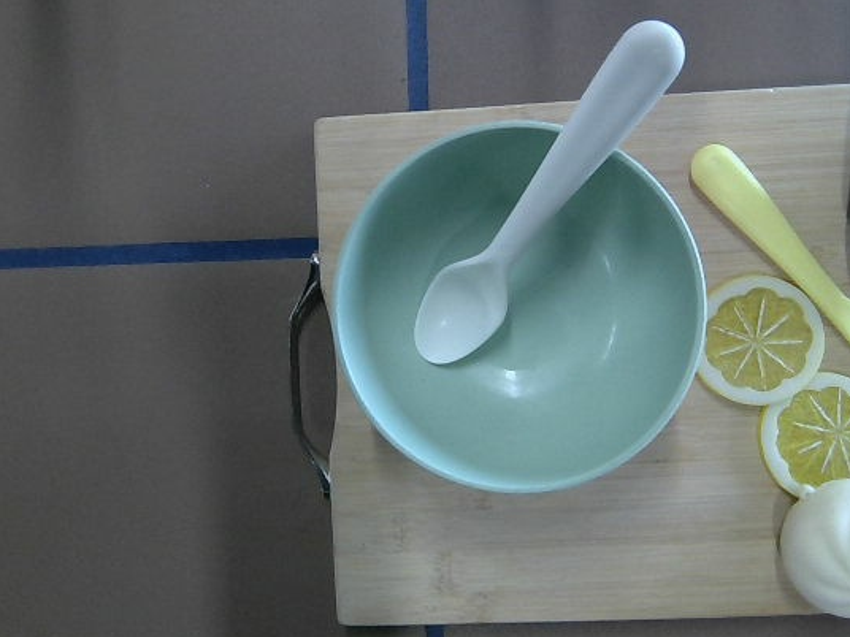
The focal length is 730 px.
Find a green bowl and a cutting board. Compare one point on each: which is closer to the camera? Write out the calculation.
Green bowl: at (581, 384), depth ≈ 30.3 cm
Cutting board: at (581, 560), depth ≈ 33.7 cm
Compare the depths: 30.3 < 33.7
Closer: green bowl
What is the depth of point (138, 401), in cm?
36.4
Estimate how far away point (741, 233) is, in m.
0.332
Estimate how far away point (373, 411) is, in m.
0.272
